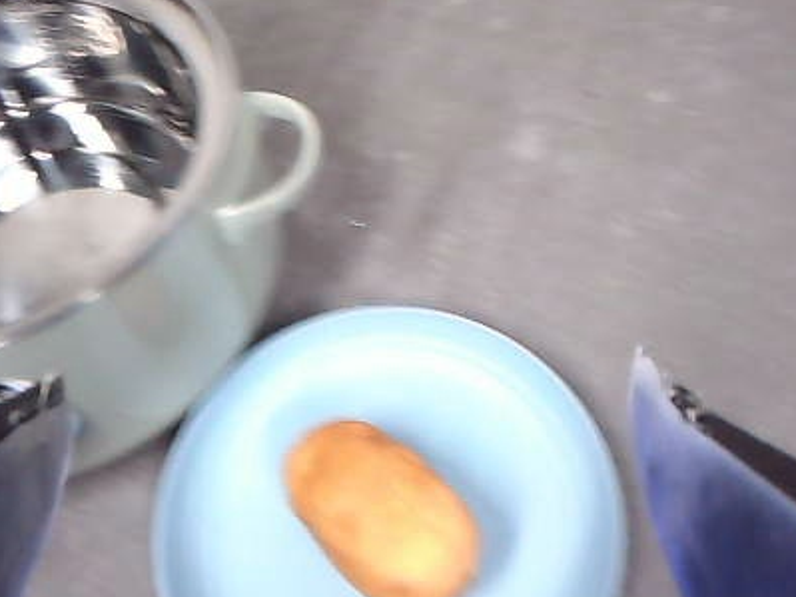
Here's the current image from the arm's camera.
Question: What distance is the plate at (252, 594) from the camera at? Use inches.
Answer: 15.4 inches

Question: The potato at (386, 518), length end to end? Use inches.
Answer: 3.4 inches

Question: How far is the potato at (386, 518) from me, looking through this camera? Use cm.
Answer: 35.3 centimetres

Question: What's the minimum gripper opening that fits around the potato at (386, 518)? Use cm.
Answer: 5.4 centimetres

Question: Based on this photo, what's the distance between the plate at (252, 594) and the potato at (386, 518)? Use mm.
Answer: 83 millimetres

